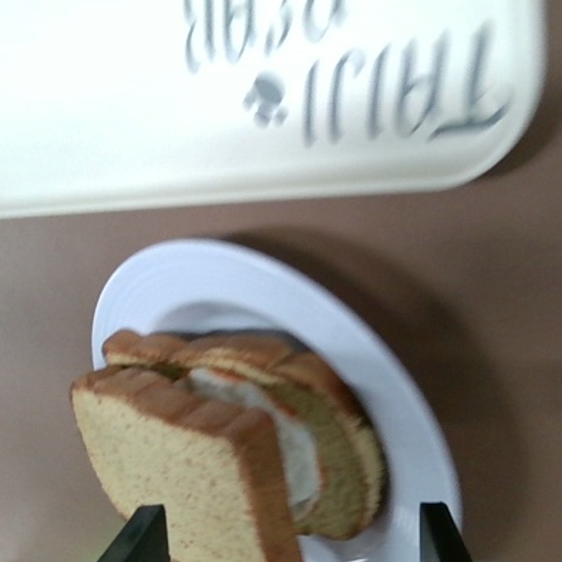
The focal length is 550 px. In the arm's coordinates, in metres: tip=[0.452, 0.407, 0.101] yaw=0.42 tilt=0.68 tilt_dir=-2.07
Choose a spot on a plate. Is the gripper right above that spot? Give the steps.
Plate: pixel (403, 409)
Spot straight below the gripper: (397, 399)
Error right in the picture ≈ 0.003 m
Error up in the picture ≈ -0.003 m
Picture right, in the arm's axes = (cos(yaw), sin(yaw)) = (cos(0.42), sin(0.42)) = (0.913, 0.408)
Picture up, in the arm's axes = (-sin(yaw), cos(yaw)) = (-0.408, 0.913)
Move = error right * picture right + error up * picture up = 0.003 * (0.913, 0.408) + (-0.003) * (-0.408, 0.913) = (0.004, -0.002) m
Target = tip + move = (0.452, 0.407) + (0.004, -0.002) = (0.456, 0.405) m
Distance to move = sqrt(0.004^2 + (-0.002)^2) = 0.004 m
Lined up (within 0.02 m)? 0.004 < 0.02, so yes
